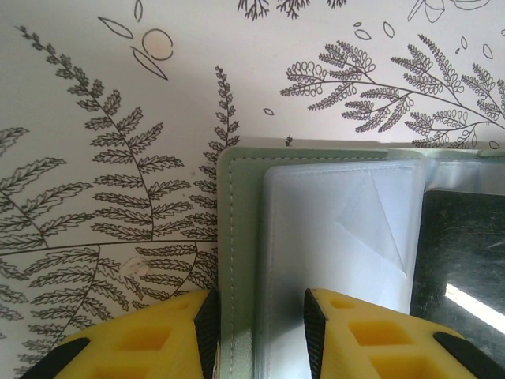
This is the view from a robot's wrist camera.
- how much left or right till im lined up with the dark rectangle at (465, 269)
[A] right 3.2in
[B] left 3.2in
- [A] right 3.2in
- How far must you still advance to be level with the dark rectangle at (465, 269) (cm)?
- 2.6cm
